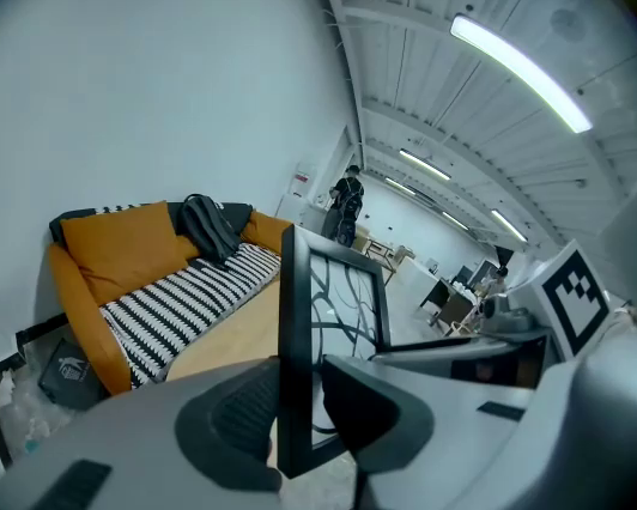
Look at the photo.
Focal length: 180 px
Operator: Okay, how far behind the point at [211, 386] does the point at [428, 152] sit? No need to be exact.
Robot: I'd say 131 inches.
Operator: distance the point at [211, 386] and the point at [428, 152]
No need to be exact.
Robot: I get 186 inches.
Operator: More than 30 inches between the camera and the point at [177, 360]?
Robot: No
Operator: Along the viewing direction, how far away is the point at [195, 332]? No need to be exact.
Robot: It's 23 inches away.
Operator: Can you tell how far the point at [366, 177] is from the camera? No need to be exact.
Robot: It's roughly 205 inches from the lens.
